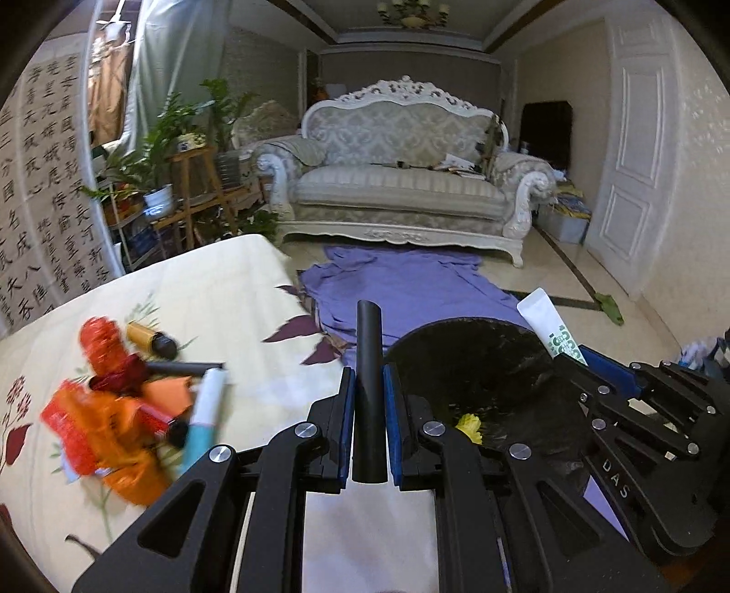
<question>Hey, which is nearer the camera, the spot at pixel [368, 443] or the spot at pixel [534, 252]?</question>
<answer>The spot at pixel [368, 443]</answer>
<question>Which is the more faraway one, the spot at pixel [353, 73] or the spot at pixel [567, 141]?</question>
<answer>The spot at pixel [353, 73]</answer>
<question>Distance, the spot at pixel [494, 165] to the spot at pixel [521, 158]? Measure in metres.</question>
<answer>0.22 metres</answer>
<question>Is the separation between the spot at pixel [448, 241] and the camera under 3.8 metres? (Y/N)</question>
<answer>Y</answer>
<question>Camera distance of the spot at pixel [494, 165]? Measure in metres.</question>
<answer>1.54 metres</answer>
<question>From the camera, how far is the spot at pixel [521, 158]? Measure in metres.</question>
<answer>1.34 metres</answer>
